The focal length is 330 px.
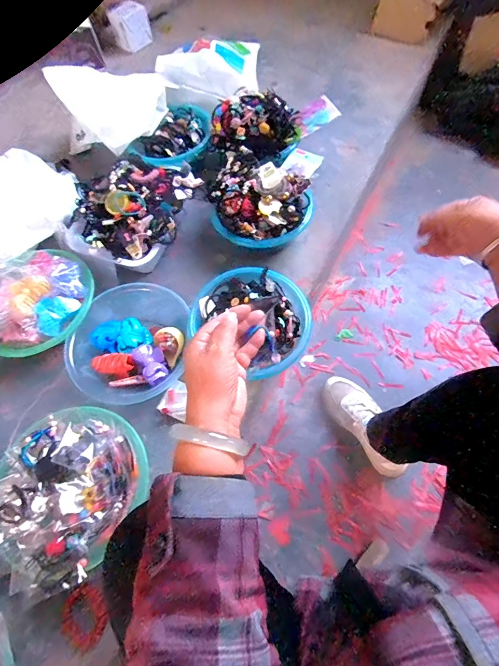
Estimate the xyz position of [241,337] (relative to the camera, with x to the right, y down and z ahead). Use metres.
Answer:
(-0.009, 0.006, 0.380)

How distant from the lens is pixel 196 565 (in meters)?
0.250

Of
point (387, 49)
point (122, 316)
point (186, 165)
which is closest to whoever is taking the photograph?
point (122, 316)

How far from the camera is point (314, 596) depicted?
0.374m

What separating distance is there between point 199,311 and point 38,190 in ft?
1.824

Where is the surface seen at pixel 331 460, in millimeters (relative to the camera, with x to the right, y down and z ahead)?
(188, 291, 763)

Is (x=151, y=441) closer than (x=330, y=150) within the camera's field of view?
Yes

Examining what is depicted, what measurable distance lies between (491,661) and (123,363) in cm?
58.4

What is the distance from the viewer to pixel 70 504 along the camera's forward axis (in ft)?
1.570

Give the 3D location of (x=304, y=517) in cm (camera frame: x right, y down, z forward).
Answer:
(11.7, 39.2, 71.2)

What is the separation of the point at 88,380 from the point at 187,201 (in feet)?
1.401

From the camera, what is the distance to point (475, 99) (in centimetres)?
106.0

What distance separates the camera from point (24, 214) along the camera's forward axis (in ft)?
2.596

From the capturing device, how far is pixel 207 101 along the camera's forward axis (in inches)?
34.17

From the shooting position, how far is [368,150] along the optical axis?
3.133 feet

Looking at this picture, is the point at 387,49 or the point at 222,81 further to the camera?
the point at 387,49

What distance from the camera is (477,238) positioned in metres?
0.442

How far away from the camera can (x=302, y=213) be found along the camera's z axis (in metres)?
0.744

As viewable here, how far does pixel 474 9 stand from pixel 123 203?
1.138m

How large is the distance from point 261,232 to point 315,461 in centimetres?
52.4

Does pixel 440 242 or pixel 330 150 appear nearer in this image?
pixel 440 242

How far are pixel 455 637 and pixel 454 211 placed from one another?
442 mm

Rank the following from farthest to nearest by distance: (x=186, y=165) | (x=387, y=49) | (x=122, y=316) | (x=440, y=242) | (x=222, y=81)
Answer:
(x=387, y=49)
(x=222, y=81)
(x=186, y=165)
(x=122, y=316)
(x=440, y=242)
